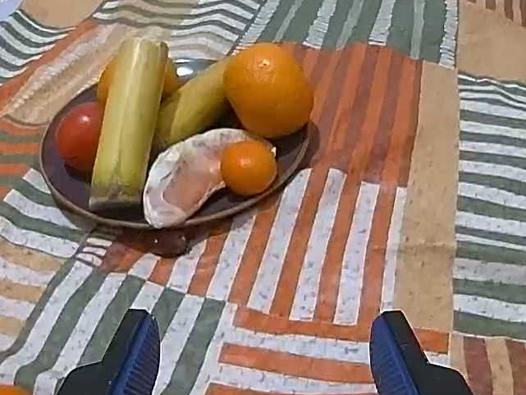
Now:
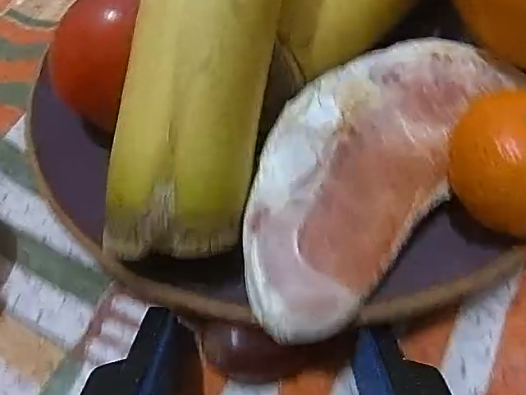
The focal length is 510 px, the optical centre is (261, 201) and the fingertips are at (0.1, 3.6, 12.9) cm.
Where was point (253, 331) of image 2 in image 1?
[147, 233]
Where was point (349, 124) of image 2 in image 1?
[182, 160]
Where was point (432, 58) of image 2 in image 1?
[220, 136]
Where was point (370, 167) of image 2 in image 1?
[190, 174]
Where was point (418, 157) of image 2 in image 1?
[210, 172]
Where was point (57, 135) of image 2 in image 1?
[57, 174]
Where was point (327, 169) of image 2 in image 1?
[173, 174]
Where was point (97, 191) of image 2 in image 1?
[81, 190]
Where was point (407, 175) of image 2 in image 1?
[206, 177]
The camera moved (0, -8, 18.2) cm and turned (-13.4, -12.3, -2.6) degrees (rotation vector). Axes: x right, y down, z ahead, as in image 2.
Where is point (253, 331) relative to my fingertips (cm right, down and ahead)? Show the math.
In image 1: (147, 233)
Lens distortion: small
Without the rotation = (147, 233) rotated by (13.4, 12.3, 2.6) degrees = (259, 110)
Shift in y = 110 - 331 = -221 px
Pixels from centre = 110 - 201 = -91 px
Depth = (focal length * move down - pixels from centre * move ahead) / shift = (510 * (-8) - (-91) * 18.2) / (-221) = (-4080 - (-1656.2)) / (-221) = -2423.8 / (-221) = 11.0 cm
Right of the camera = (x - centre x) * depth / focal length = (253 - 261) * 11.0 / 510 = -0.2 cm
Down from the camera = (y - centre y) * depth / focal length = (331 - 201) * 11.0 / 510 = 2.8 cm
Offset = (right, down, depth) - fingertips = (-0.2, 2.8, 11.0) - (0.1, 3.6, 12.9) = (-0.3, -0.8, -1.9) cm
Between the fingers? maybe
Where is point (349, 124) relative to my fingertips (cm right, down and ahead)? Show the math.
In image 1: (182, 160)
Lens distortion: small
Without the rotation = (182, 160) rotated by (13.4, 12.3, 2.6) degrees = (296, 35)
Shift in y = 35 - 124 = -89 px
Pixels from centre = 35 - 201 = -166 px
Depth = (focal length * move down - pixels from centre * move ahead) / shift = (510 * (-8) - (-166) * 18.2) / (-89) = (-4080 - (-3021.2)) / (-89) = -1058.8 / (-89) = 11.9 cm
Right of the camera = (x - centre x) * depth / focal length = (349 - 261) * 11.9 / 510 = 2.1 cm
Down from the camera = (y - centre y) * depth / focal length = (124 - 201) * 11.9 / 510 = -1.8 cm
Offset = (right, down, depth) - fingertips = (2.1, -1.8, 11.9) - (0.1, 3.6, 12.9) = (2.0, -5.4, -1.0) cm
Between the fingers? no
